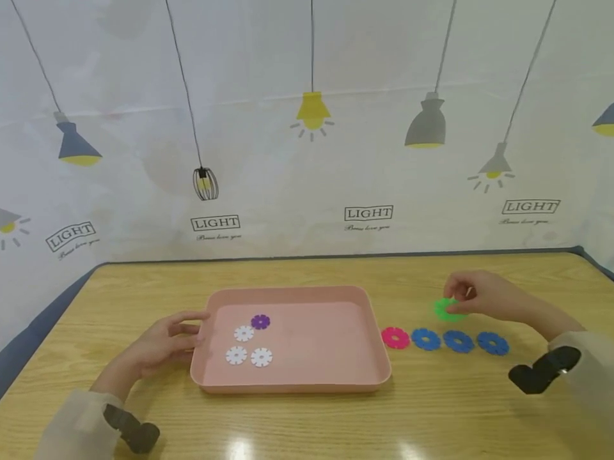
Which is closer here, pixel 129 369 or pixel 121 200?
pixel 129 369

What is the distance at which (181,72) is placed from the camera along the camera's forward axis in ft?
1.481

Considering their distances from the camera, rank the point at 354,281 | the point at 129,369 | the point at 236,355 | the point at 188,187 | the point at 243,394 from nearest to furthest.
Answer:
the point at 129,369 → the point at 243,394 → the point at 236,355 → the point at 188,187 → the point at 354,281

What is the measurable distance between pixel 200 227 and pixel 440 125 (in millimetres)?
462

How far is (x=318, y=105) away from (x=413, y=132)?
166 mm

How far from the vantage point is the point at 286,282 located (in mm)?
619

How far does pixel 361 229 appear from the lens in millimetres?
645

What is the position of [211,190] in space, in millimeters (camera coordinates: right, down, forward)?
(-172, -79, 558)

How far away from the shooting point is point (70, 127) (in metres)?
0.482

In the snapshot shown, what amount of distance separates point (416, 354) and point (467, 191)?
0.331 m

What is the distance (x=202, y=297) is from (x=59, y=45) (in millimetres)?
491

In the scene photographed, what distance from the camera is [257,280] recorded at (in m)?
0.622

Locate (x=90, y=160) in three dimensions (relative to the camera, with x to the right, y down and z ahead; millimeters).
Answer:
(-371, -133, 514)

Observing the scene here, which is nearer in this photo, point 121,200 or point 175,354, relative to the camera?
point 175,354

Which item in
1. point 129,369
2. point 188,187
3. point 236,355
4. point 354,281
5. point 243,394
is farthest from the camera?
point 354,281

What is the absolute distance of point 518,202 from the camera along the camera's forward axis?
633mm

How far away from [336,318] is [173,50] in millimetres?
515

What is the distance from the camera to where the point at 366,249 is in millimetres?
671

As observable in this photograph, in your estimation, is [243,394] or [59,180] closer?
[243,394]

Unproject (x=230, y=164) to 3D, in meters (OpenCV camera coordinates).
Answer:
(-0.133, -0.125, 0.541)

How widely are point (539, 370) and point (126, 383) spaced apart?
0.469 metres

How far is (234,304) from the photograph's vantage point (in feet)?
1.849

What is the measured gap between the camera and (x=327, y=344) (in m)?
0.501
